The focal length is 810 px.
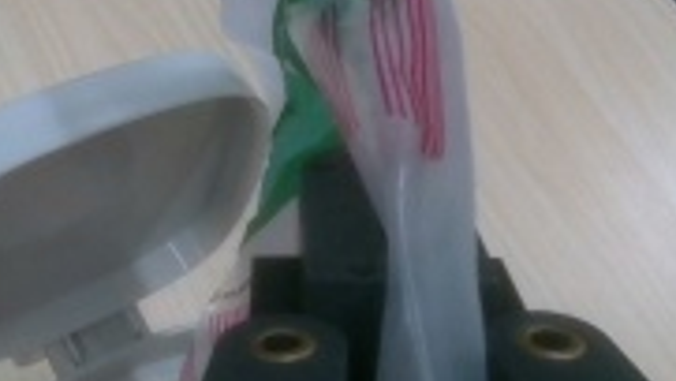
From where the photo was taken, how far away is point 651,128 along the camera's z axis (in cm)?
44.8

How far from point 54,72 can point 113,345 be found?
0.186 m

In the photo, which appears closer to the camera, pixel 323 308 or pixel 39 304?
pixel 323 308

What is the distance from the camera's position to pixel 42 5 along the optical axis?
0.351m

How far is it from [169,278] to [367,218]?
0.379 feet

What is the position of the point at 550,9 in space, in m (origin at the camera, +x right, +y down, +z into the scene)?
(0.121, -0.104, 0.470)

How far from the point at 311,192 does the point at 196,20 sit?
302 millimetres

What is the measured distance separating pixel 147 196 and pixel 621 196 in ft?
1.018

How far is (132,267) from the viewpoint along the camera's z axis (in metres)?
0.187

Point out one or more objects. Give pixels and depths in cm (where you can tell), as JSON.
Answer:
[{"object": "plastic refill pouch", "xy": [379, 57]}, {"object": "white flip-lid canister", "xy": [98, 211], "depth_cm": 15.4}]

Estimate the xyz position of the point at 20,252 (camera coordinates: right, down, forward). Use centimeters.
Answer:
(-6.0, 1.2, 14.9)

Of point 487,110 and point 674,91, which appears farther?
point 674,91

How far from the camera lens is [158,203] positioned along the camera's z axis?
16.9 centimetres

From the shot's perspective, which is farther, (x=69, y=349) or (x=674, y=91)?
(x=674, y=91)

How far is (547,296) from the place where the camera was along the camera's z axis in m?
0.368

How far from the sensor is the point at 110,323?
7.41 inches

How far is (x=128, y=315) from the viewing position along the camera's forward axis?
19.1 centimetres

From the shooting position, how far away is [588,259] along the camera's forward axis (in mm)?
388
